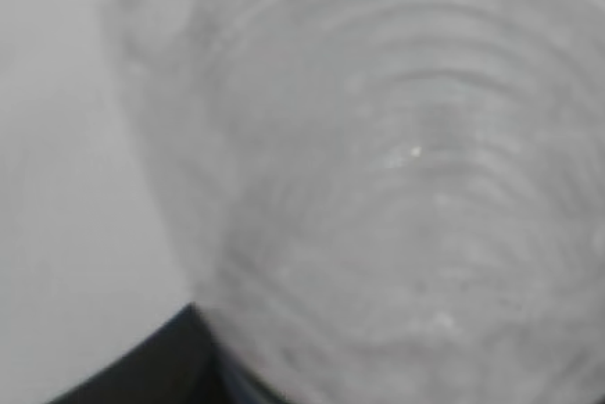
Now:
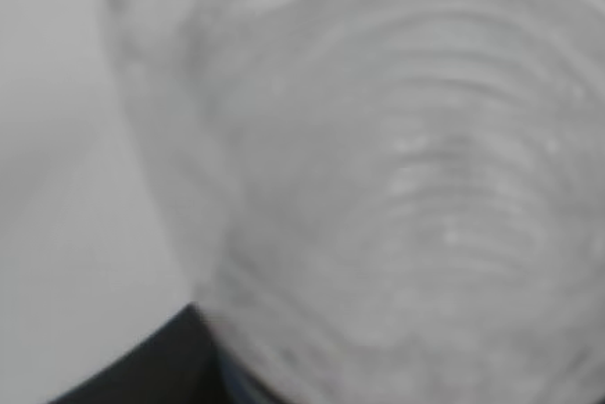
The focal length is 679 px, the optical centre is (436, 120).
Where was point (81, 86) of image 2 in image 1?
out of view
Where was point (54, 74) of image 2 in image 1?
out of view
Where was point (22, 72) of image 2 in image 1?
out of view
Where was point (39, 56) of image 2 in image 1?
out of view
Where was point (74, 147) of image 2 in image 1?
out of view
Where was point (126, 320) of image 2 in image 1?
[43, 364]
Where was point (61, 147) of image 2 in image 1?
out of view
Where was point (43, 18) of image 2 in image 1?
out of view
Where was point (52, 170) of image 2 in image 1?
out of view
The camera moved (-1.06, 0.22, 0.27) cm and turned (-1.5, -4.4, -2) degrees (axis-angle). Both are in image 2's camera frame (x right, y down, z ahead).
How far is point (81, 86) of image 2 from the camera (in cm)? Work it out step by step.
Same point in image 1: out of view, so can't triangulate
Depth by eye ~ 43.3 cm
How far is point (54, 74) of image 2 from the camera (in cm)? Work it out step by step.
Same point in image 1: out of view, so can't triangulate
Depth by eye ~ 44.4 cm
